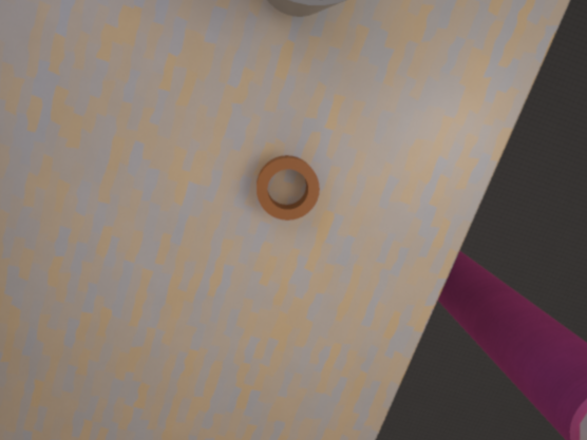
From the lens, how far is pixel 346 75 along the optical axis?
0.357m

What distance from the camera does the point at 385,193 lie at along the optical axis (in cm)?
38.3

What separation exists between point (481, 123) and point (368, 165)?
9.6cm

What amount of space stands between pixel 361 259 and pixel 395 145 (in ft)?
0.328

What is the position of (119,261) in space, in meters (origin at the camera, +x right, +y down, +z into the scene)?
(-0.147, 0.035, 0.379)

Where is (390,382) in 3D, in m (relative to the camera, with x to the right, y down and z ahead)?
(0.090, 0.152, 0.428)

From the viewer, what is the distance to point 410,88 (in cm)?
36.3

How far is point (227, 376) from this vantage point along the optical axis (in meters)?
0.414

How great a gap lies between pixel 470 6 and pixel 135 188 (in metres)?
0.296

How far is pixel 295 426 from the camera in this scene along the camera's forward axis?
43.2cm

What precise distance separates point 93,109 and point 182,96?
6.9 cm

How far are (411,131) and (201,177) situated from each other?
0.571 feet

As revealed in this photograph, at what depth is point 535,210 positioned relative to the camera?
1147 millimetres

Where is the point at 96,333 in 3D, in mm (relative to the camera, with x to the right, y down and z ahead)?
(-173, 100, 394)

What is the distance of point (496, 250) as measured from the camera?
45.89 inches

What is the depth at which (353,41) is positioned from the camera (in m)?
0.351

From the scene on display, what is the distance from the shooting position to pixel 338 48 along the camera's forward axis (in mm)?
351

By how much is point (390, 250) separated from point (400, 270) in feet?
0.070
